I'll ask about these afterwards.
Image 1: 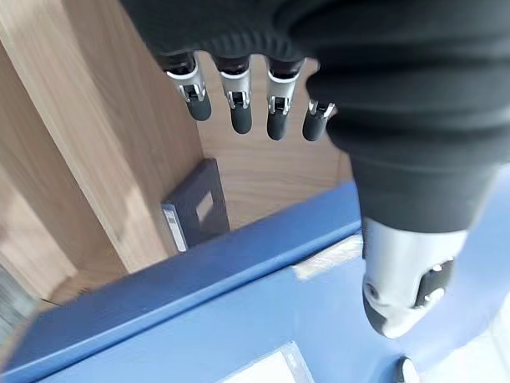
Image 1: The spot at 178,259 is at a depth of 5.4 in.
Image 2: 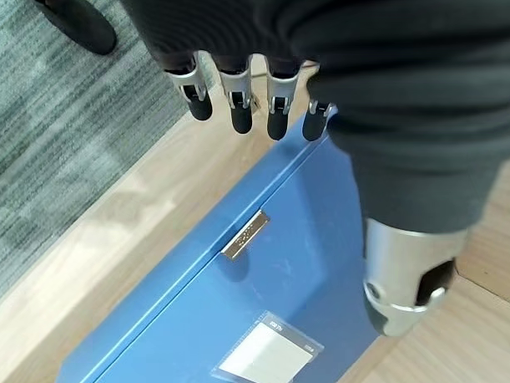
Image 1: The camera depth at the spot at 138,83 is 18.6 in.
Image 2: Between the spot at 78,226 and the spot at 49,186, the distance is 4.2 in.
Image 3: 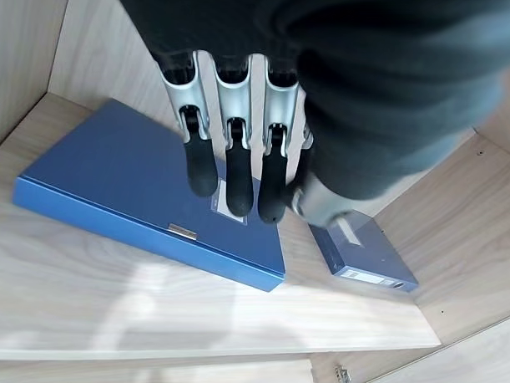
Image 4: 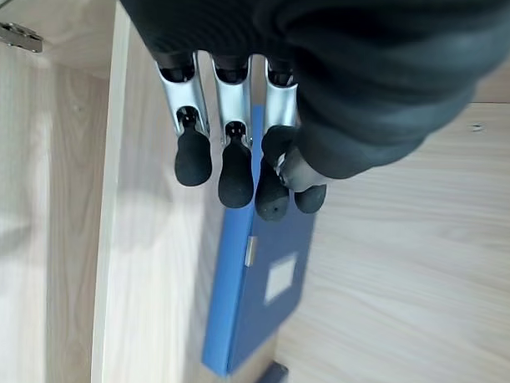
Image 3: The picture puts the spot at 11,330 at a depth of 6.9 in.
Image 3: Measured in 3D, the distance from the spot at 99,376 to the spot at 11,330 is 15.6 in.
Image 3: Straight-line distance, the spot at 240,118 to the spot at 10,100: 10.7 in.
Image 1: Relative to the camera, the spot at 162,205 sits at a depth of 21.8 in.
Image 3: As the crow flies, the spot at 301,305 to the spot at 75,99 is 17.1 in.
